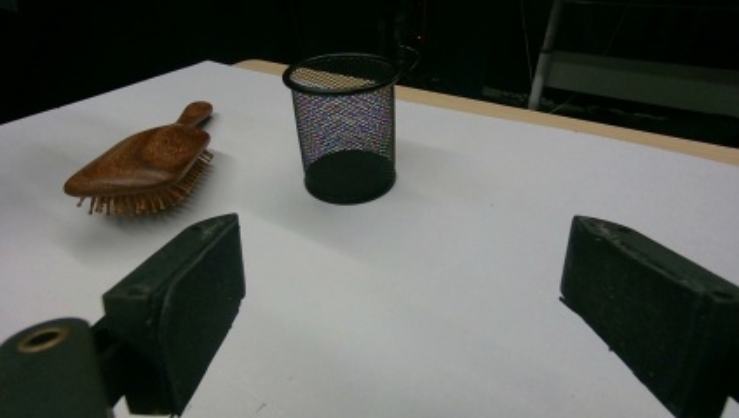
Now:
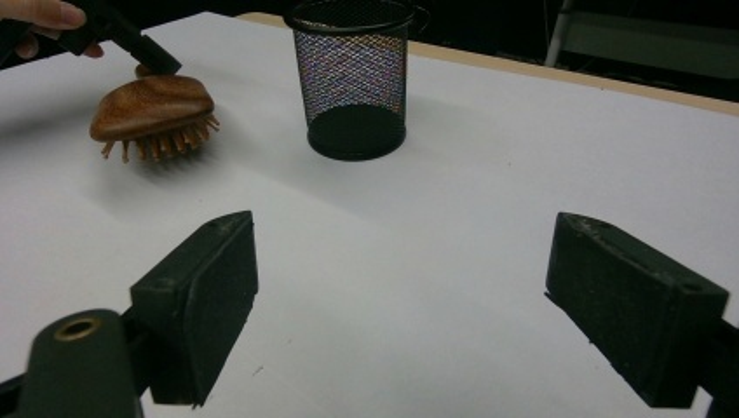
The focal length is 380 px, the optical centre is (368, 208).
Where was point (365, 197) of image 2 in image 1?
[358, 239]
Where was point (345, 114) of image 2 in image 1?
[339, 161]
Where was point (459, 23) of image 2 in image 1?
[446, 62]
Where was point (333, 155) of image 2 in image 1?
[327, 199]
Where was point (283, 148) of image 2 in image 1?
[281, 193]
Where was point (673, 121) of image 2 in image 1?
[641, 160]
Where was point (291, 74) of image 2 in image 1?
[288, 120]
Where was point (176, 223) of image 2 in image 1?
hidden
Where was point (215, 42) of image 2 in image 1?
[215, 90]
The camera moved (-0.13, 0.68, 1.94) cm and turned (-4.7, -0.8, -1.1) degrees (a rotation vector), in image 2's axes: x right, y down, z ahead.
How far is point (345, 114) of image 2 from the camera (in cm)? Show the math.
In image 1: (339, 161)
Lens distortion: small
Without the rotation = (339, 161) rotated by (4.7, 0.8, 1.1) degrees = (345, 129)
Parallax in y = 129 − 114 = 15 px
Pixels from centre = 129 − 208 = -79 px
Depth = (focal length × move down − pixels from centre × move ahead) ÷ parallax = (380 × 0.68 − (-79) × 1.94) ÷ 15 = (258.4 − (-153.26)) ÷ 15 = 411.66 ÷ 15 = 27.4 cm
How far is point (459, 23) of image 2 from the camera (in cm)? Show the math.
In image 1: (446, 62)
Lens distortion: small
Without the rotation = (446, 62) rotated by (4.7, 0.8, 1.1) degrees = (458, 26)
Parallax in y = 26 − 23 = 3 px, too small to triangulate
Depth ≈ 185.9 cm
